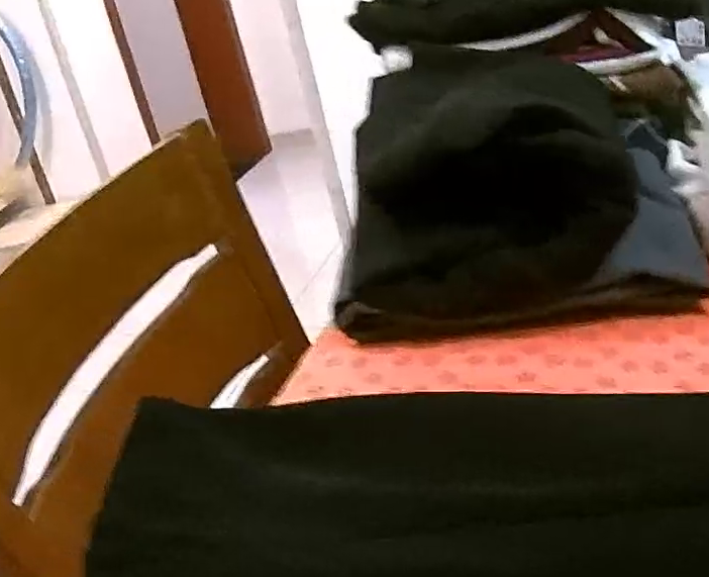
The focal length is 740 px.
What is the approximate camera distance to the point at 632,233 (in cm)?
45.6

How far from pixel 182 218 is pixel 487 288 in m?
0.29

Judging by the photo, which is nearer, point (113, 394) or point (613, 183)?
point (613, 183)

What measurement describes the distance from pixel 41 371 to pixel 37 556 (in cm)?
13.3

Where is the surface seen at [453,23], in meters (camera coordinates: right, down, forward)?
(0.075, -0.207, 0.557)

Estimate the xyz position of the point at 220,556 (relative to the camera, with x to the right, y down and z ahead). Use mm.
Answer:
(-59, 115, 309)

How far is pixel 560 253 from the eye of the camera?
1.389ft

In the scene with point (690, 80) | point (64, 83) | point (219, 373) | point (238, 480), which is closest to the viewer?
point (238, 480)

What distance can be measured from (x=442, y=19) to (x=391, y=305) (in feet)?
0.82

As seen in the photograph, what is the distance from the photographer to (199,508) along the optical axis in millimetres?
334

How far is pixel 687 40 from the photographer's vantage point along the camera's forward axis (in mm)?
905

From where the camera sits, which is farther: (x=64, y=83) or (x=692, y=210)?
(x=64, y=83)

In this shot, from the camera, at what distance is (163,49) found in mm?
3498

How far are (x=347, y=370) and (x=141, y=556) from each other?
7.24 inches

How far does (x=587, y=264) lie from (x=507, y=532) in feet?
0.63

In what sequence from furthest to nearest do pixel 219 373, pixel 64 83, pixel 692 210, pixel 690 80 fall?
pixel 64 83 → pixel 219 373 → pixel 690 80 → pixel 692 210

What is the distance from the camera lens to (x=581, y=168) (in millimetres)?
395

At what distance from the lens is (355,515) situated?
12.35 inches

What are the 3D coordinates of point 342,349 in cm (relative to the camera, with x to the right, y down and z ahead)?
(-0.7, 3.9, 48.3)

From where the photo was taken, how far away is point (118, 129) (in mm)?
2752

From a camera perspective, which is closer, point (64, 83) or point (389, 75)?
point (389, 75)

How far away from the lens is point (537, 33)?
545 mm

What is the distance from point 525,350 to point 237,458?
185 mm
